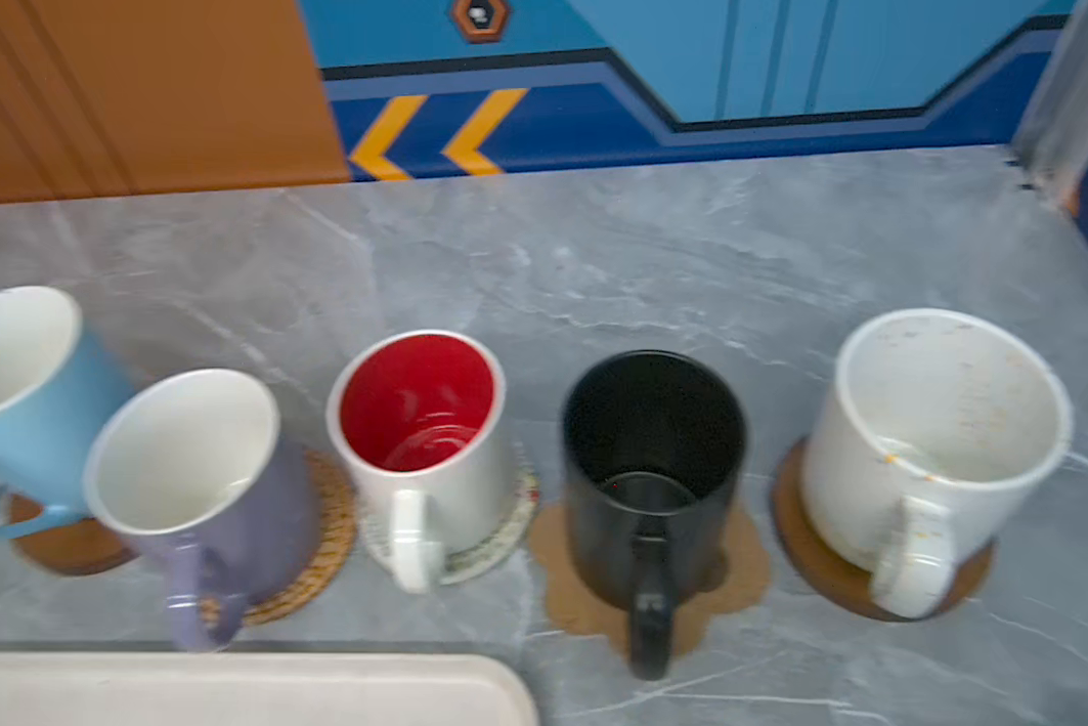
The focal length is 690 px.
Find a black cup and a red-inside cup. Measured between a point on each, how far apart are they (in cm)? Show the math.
Black cup: pixel (656, 429), depth ≈ 35.7 cm
Red-inside cup: pixel (417, 399), depth ≈ 38.0 cm
Difference across the image ≈ 12.9 cm
Depth difference = 38.0 - 35.7 = 2.3 cm
Straight-line distance = √(difference across the image² + depth difference²) = √(12.9² + 2.3²) = 13.1 cm
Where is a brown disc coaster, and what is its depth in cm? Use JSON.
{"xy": [826, 570], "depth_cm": 34.8}
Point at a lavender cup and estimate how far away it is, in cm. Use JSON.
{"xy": [199, 480], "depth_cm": 37.7}
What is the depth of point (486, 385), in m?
0.35
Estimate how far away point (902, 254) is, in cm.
49.0
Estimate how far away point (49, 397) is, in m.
0.33
